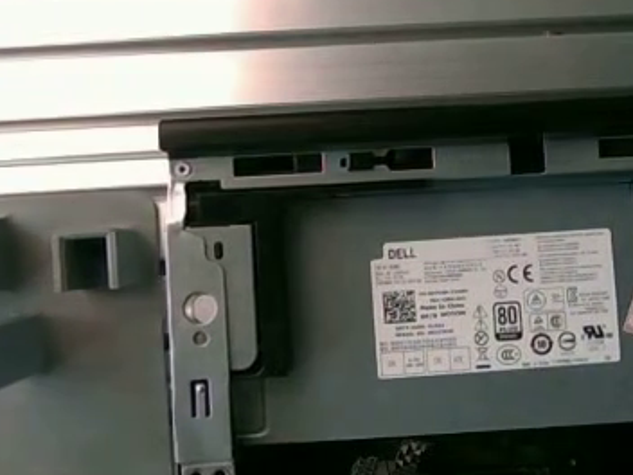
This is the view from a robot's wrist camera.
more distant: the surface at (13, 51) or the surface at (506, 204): the surface at (13, 51)
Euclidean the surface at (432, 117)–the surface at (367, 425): 9.7cm
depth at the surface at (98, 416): 37.8cm
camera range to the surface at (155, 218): 38.1cm
